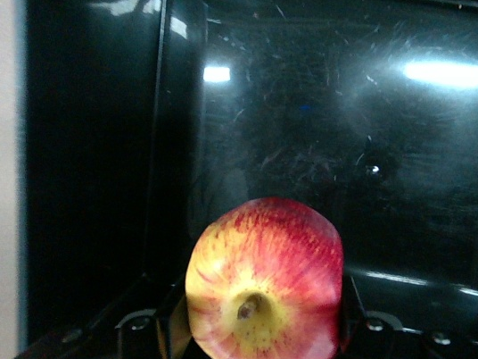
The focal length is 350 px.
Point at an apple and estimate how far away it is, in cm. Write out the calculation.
Position in the image: (264, 274)
Endpoints: (186, 284), (340, 293)
Size in pixels = √((340 - 186)² + (293 - 284)²) = 154 px
Actual size ≈ 5.8 cm
Distance = focal length × actual size / size in pixels = 350 × 5.8 / 154 = 13.2 cm
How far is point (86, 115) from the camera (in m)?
0.167
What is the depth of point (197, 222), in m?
0.244
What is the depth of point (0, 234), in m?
0.141
